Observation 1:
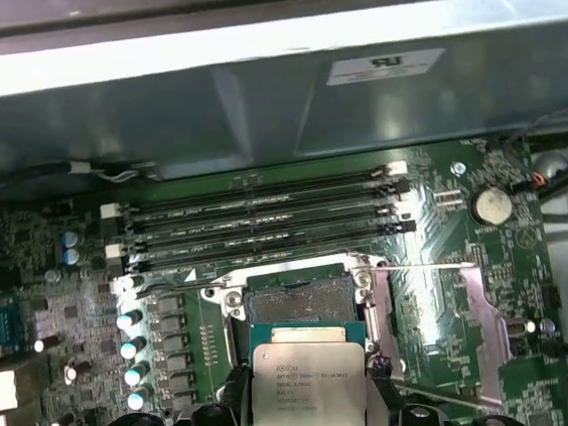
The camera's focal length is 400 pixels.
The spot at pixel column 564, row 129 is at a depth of 24.2 centimetres.
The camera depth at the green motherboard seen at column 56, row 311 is 21.2 centimetres.
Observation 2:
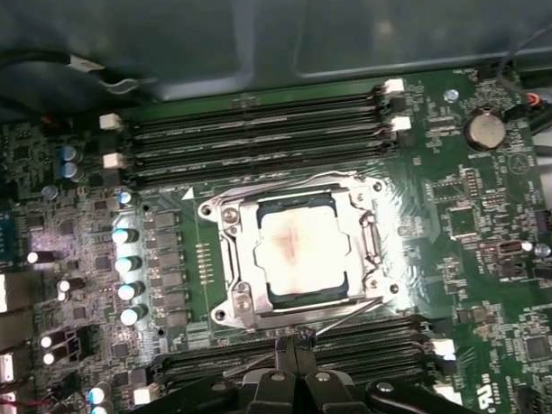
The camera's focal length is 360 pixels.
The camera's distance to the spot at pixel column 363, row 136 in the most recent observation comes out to 19.9 centimetres.
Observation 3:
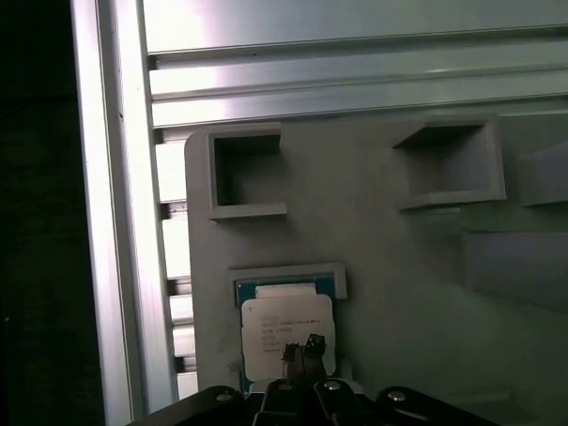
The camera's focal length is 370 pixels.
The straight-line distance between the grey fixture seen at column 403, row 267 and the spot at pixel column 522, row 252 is 5.6 centimetres.
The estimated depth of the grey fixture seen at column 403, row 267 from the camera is 19.4 centimetres.
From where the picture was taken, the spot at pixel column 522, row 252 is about 15.4 centimetres away.
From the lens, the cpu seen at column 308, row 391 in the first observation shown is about 14.7 centimetres away.
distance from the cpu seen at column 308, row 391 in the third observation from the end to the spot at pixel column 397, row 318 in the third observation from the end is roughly 8.8 centimetres
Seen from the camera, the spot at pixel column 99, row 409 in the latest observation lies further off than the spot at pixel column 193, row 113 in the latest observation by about 77.3 centimetres.
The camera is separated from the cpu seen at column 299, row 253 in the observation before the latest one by 18.6 centimetres.
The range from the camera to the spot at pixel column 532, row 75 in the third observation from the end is 13.8 centimetres.
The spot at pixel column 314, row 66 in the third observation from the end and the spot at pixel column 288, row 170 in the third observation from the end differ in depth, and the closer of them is the spot at pixel column 314, row 66 in the third observation from the end.
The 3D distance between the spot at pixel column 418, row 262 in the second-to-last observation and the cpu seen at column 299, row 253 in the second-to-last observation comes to 6.8 centimetres.
